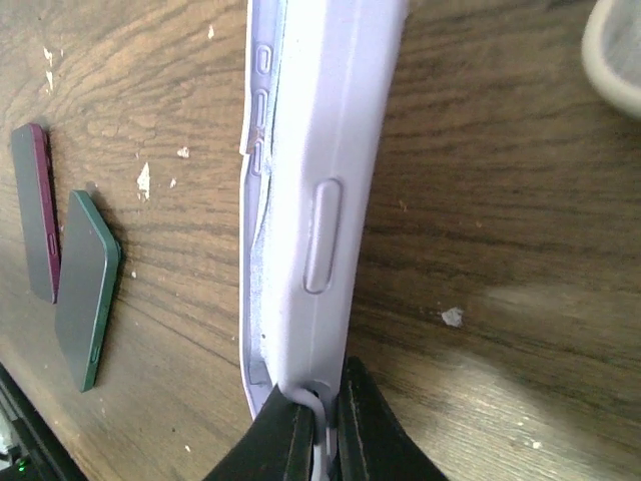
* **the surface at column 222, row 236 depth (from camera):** 17.0 cm
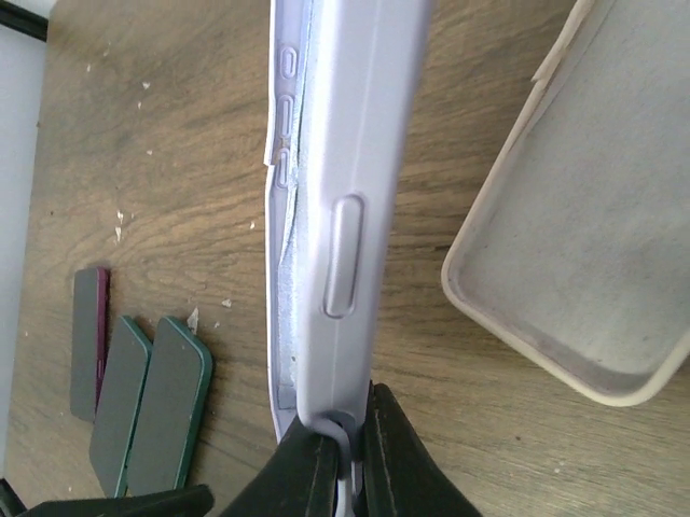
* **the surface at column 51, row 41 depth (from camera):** 64.0 cm
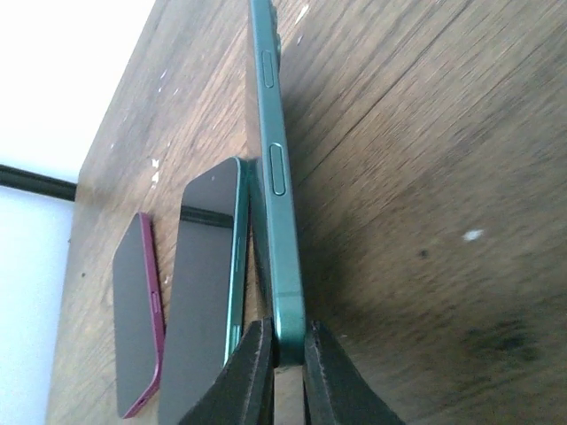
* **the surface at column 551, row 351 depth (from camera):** 7.7 cm
